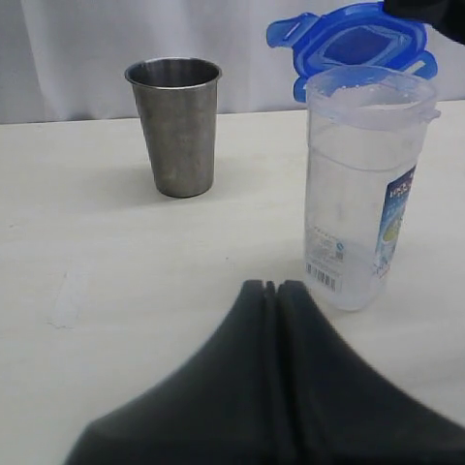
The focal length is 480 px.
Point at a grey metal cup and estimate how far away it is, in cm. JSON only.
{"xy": [163, 111], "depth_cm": 42.8}
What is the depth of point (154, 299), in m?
0.372
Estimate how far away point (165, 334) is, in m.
0.343
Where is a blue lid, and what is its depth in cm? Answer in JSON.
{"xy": [391, 43], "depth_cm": 27.8}
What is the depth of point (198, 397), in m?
0.064
